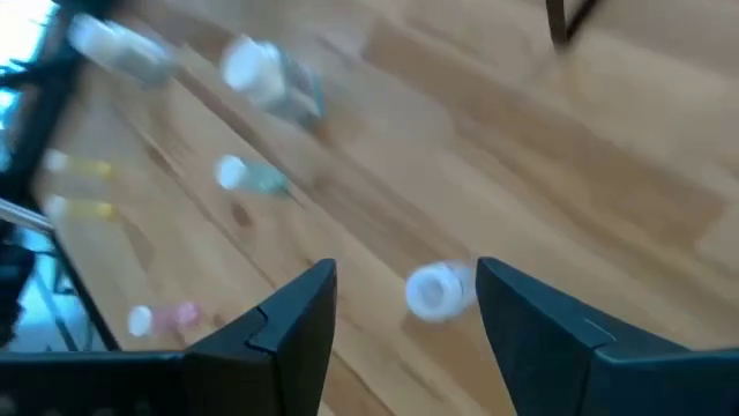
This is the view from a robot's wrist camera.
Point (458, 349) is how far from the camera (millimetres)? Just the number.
279
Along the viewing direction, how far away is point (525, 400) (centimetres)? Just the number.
7.9
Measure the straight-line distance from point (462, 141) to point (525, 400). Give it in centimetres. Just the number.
23.5
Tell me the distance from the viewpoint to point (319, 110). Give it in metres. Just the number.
0.350
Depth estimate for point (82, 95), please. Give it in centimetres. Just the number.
56.9
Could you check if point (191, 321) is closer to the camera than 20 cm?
No.
